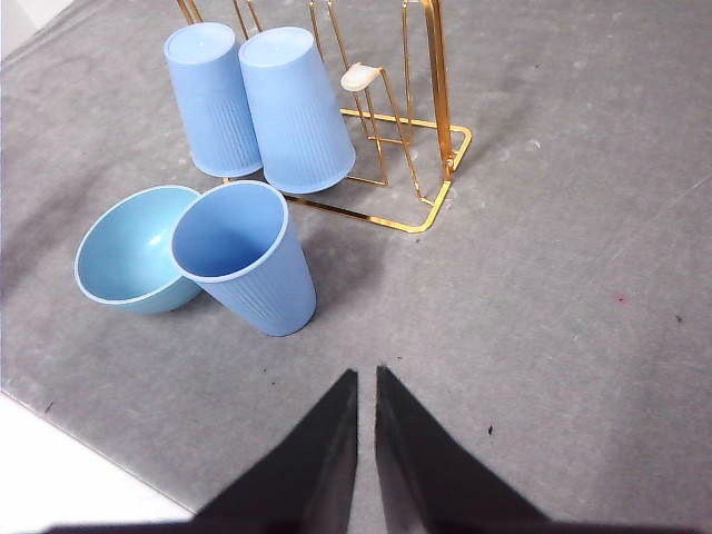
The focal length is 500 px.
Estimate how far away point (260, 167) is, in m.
0.465
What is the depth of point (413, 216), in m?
0.441
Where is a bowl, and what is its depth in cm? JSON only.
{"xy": [125, 267], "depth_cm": 45.1}
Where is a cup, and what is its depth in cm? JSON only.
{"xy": [236, 245], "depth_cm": 37.9}
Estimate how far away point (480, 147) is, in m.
0.468
